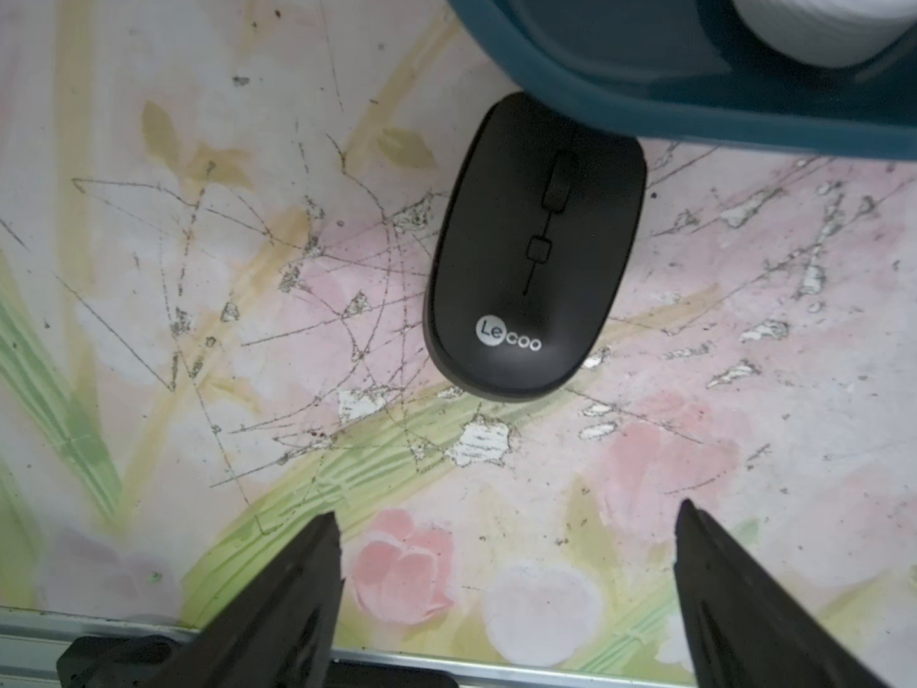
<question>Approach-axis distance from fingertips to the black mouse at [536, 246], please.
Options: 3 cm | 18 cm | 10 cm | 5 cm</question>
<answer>5 cm</answer>
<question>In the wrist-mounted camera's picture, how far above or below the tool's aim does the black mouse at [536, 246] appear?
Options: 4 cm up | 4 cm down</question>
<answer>4 cm up</answer>
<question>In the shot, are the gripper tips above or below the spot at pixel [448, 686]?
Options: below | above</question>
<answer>above</answer>
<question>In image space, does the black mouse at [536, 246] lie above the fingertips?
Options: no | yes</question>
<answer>yes</answer>
